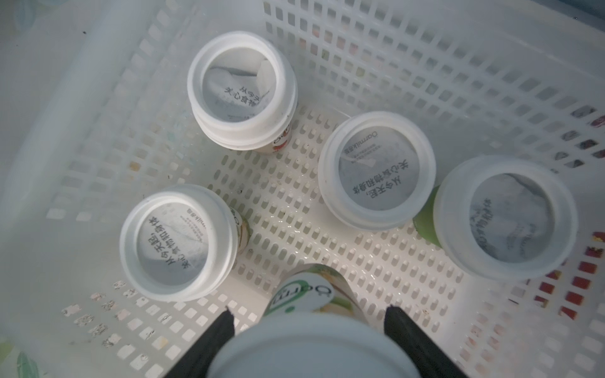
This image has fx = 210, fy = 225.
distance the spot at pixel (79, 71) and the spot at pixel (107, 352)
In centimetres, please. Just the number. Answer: 14.4
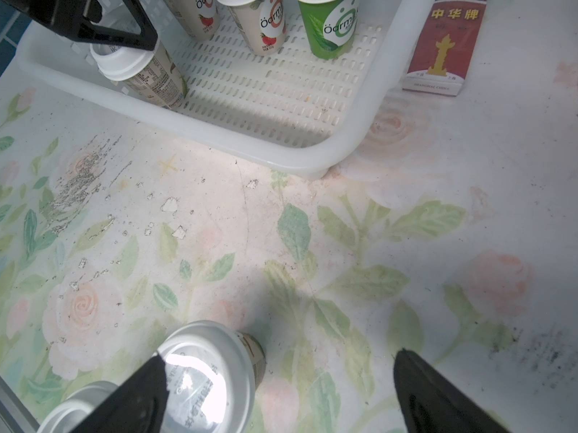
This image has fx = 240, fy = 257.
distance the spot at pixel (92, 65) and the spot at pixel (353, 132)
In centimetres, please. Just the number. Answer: 31.0
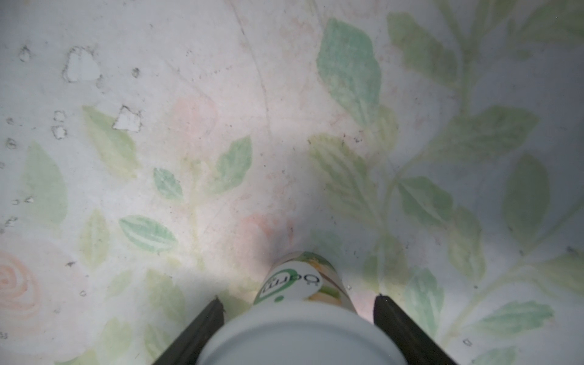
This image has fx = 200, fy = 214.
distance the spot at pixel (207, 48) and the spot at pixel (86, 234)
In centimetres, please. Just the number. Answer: 12.8
